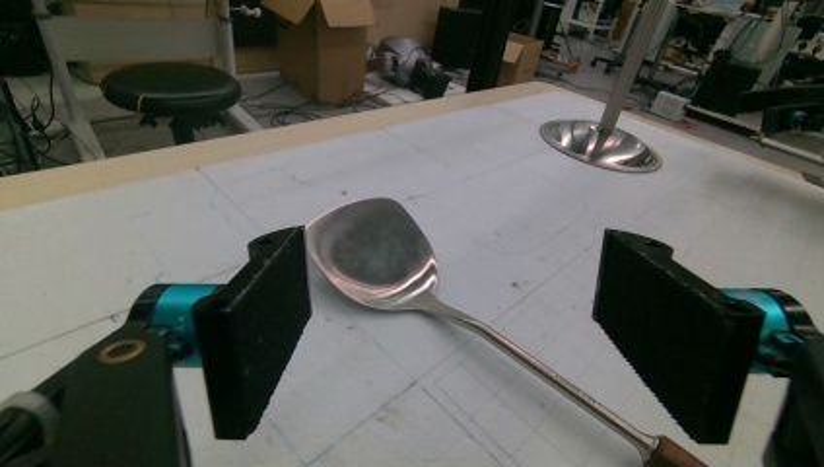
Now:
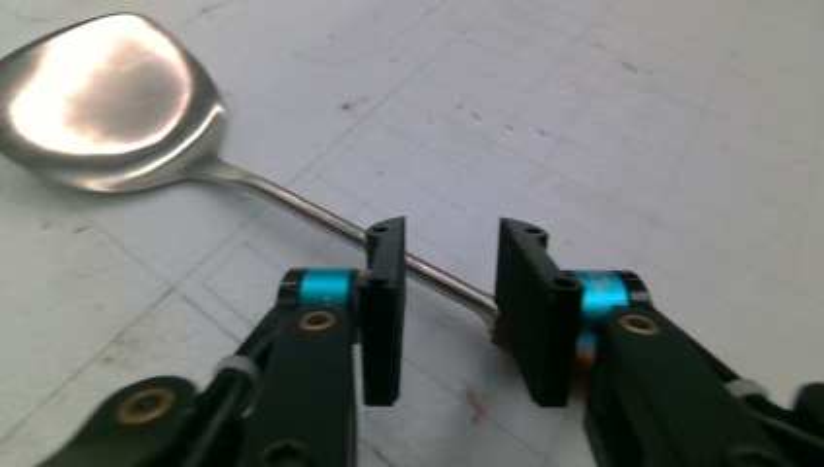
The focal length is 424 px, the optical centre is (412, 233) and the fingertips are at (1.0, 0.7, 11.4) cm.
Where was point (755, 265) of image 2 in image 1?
out of view
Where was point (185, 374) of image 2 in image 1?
[432, 442]
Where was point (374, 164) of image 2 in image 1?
[539, 329]
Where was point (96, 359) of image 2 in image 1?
[372, 416]
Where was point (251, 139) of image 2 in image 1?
[454, 292]
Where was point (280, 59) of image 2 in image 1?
[465, 242]
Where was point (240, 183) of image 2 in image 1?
[456, 319]
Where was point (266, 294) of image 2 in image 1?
[478, 401]
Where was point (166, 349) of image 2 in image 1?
[417, 421]
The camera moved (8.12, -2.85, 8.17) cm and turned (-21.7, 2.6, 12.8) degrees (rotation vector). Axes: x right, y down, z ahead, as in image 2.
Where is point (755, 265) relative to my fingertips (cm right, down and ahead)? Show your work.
In image 1: out of view, so can't triangulate
Depth by eye ~ 15.3 cm
Right of the camera = (x - centre x) * depth / focal length = (755 - 412) * 15.3 / 424 = 12.4 cm
Down from the camera = (y - centre y) * depth / focal length = (265 - 233) * 15.3 / 424 = 1.2 cm
Offset = (right, down, depth) - fingertips = (12.4, 1.2, 15.3) - (1.0, 0.7, 11.4) = (11.4, 0.5, 3.9) cm
If I closed now, would that point be between the fingertips? no
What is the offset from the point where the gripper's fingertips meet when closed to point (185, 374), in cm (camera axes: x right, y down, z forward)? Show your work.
In image 1: (432, 442)
Lens distortion: small
Corrected for the turn = (432, 442) rotated by (21.7, -2.6, -12.8) degrees = (436, 261)
Parallax in x = 436 - 185 = 251 px
Pixels from centre = 436 - 412 = 24 px
Depth = (focal length * move right - pixels from centre * move ahead) / parallax = (424 * 8.12 - 24 * 8.17) / 251 = (3442.88 - 196.08) / 251 = 3246.8 / 251 = 12.9 cm
Right of the camera = (x - centre x) * depth / focal length = (185 - 412) * 12.9 / 424 = -6.9 cm
Down from the camera = (y - centre y) * depth / focal length = (374 - 233) * 12.9 / 424 = 4.3 cm
Offset = (right, down, depth) - fingertips = (-6.9, 4.3, 12.9) - (1.0, 0.7, 11.4) = (-7.9, 3.6, 1.5) cm
If I closed now, would that point be between the fingertips? no
